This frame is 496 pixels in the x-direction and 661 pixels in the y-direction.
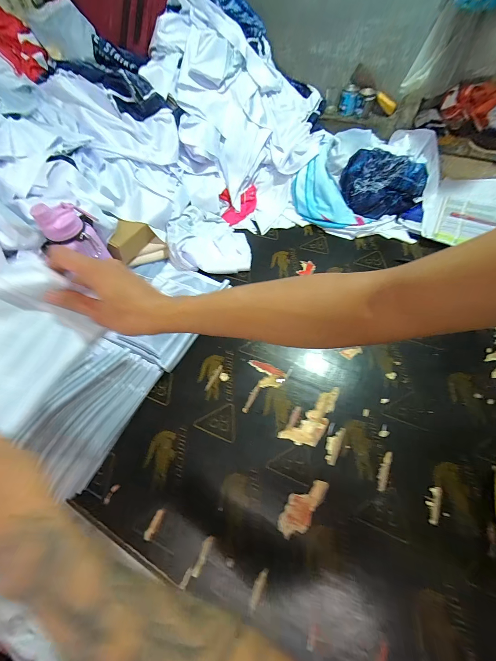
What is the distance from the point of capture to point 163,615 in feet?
0.610

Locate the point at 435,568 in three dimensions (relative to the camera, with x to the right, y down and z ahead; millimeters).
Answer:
(294, 374, 413)

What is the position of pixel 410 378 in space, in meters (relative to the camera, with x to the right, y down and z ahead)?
(0.351, 0.103, 0.572)

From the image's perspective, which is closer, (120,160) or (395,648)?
(395,648)

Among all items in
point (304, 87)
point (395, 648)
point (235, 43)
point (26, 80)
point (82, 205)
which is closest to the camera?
point (395, 648)

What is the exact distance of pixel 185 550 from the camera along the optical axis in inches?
17.63

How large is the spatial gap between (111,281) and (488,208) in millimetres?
1046

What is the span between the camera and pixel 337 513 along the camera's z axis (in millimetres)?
459

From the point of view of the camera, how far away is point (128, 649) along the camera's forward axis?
17.0cm

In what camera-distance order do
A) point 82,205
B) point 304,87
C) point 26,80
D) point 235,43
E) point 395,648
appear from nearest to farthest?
point 395,648, point 82,205, point 26,80, point 235,43, point 304,87

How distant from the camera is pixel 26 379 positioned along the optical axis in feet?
0.899

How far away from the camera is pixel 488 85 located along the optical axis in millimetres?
707

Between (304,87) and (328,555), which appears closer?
(328,555)

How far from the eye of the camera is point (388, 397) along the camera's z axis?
555 millimetres

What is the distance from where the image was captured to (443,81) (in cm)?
70.6

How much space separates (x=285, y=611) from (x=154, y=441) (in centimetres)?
35.1

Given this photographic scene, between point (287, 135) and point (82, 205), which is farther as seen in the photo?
point (287, 135)

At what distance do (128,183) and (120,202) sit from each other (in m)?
0.064

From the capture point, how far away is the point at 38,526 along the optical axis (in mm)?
198

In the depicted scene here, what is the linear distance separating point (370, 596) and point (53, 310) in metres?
0.598

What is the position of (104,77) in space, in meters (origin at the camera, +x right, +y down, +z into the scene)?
(-0.363, -0.641, 0.668)

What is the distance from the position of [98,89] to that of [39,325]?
73.2 cm

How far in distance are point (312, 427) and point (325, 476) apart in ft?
0.291
